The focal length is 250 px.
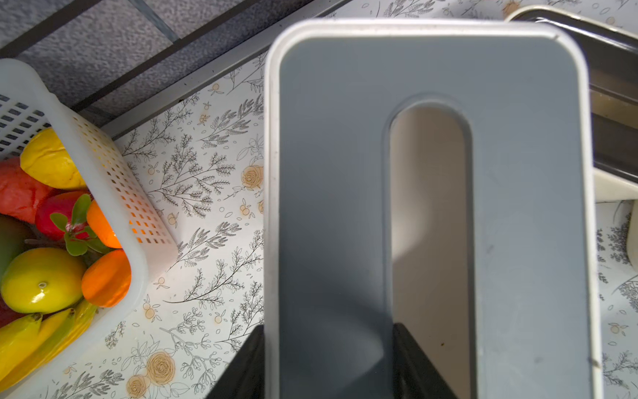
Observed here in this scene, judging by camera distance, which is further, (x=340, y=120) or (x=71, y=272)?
(x=71, y=272)

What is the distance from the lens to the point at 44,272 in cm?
25.4

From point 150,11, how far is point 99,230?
0.732 ft

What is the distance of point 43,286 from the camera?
0.249m

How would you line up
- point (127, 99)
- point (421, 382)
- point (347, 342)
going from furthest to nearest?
point (127, 99) > point (347, 342) > point (421, 382)

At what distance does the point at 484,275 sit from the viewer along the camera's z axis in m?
0.088

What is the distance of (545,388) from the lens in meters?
0.086

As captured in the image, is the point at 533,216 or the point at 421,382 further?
the point at 533,216

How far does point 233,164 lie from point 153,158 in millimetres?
112

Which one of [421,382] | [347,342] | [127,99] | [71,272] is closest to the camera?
[421,382]

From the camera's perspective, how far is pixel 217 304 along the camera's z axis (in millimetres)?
319

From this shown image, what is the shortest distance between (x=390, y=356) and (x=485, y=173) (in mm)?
71

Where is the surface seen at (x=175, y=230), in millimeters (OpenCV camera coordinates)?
(-187, 38, 329)

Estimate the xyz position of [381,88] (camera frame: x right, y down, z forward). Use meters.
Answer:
(0.023, -0.038, 0.090)

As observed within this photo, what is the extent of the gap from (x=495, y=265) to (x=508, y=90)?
61mm

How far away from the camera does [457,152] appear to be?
9.3cm

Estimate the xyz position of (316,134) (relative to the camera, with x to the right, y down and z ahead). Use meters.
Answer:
(-0.001, -0.022, 0.089)

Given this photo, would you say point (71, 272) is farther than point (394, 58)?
Yes

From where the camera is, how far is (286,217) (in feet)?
0.291

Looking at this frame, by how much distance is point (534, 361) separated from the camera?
8.6 centimetres

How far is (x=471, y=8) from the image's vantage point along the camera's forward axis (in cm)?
28.8
